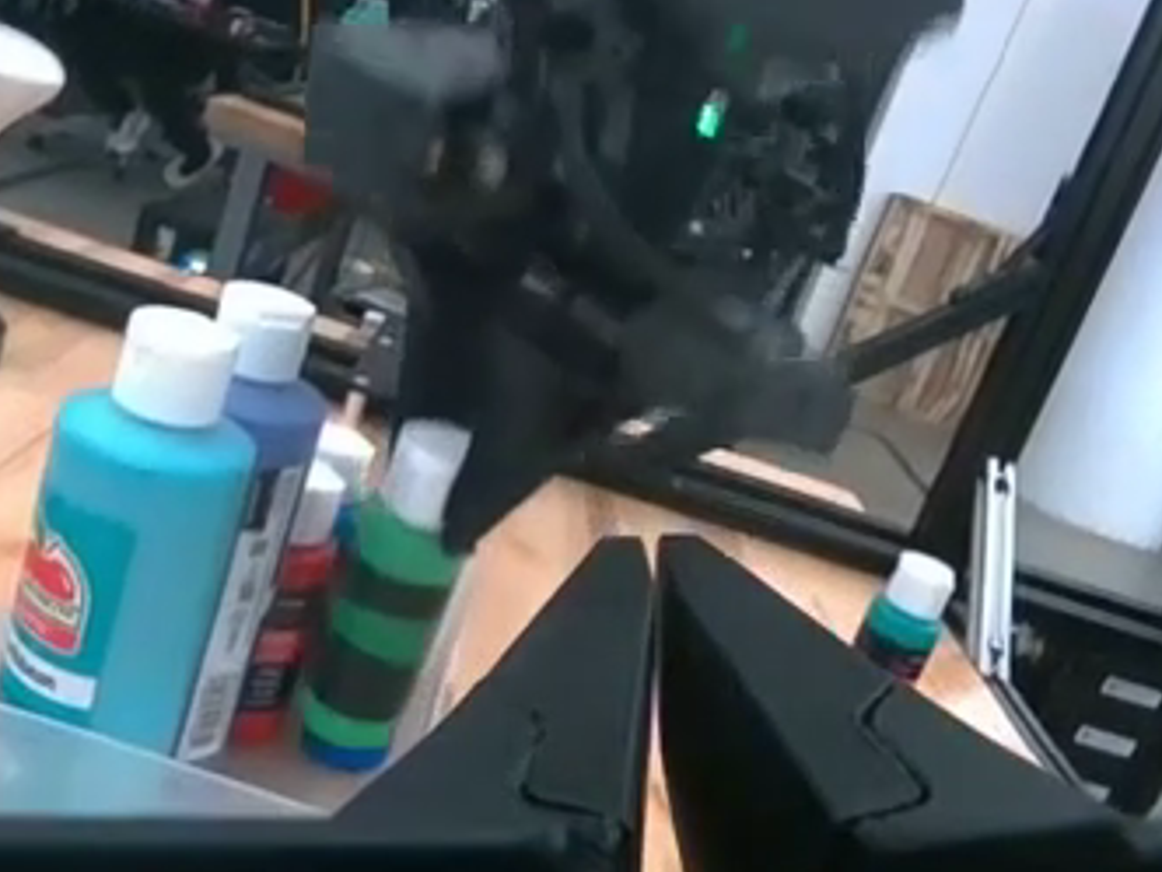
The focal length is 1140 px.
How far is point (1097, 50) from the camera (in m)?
4.07
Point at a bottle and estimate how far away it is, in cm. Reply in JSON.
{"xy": [148, 474], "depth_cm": 27.1}
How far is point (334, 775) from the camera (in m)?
0.39
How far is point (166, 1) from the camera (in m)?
3.57
